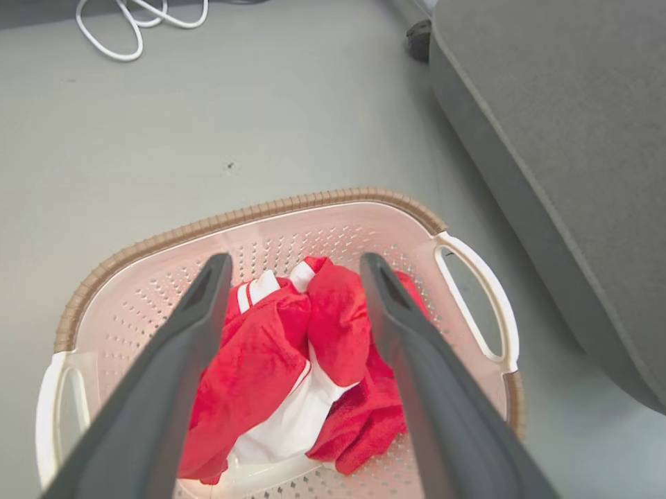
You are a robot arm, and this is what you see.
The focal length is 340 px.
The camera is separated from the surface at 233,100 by 46.8 cm.
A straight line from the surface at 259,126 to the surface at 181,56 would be 16.7 cm long.
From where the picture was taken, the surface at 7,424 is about 28.6 cm away.
